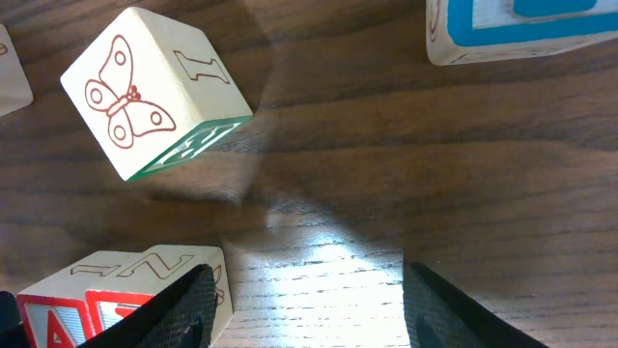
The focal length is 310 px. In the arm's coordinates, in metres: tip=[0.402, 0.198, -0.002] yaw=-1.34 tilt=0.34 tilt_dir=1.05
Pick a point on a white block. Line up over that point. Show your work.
White block: pixel (20, 88)
Where the gripper would land: (313, 271)
Error right in the picture ≈ -0.111 m
Error up in the picture ≈ 0.060 m
Picture right, in the arm's axes = (cos(yaw), sin(yaw)) = (cos(-1.34), sin(-1.34)) = (0.229, -0.973)
Picture up, in the arm's axes = (-sin(yaw), cos(yaw)) = (0.973, 0.229)
Move = error right * picture right + error up * picture up = -0.111 * (0.229, -0.973) + 0.060 * (0.973, 0.229) = (0.033, 0.122) m
New position = tip + move = (0.402, 0.198) + (0.033, 0.122) = (0.435, 0.320) m
Distance to move = sqrt(0.033^2 + 0.122^2) = 0.126 m
Lined up to begin with (within 0.02 m)? 0.126 >= 0.02, so no
